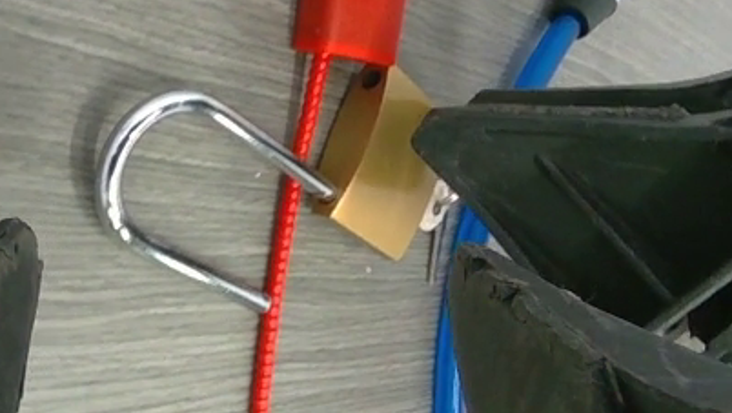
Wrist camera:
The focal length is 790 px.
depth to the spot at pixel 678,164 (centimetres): 20.4
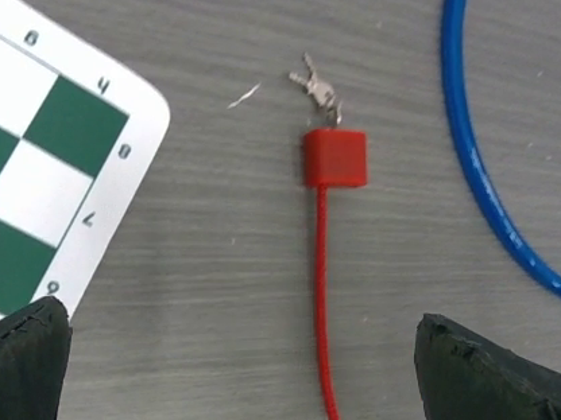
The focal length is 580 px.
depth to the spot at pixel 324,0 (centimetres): 36.0
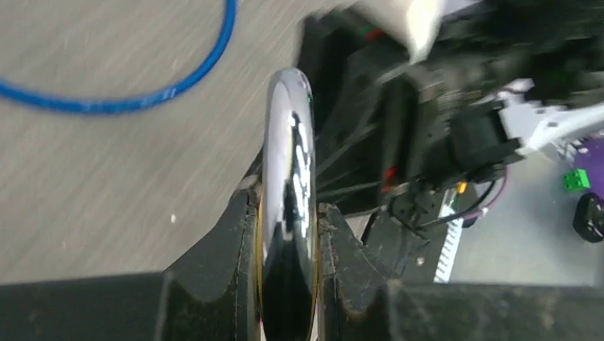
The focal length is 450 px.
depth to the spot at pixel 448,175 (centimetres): 58.4
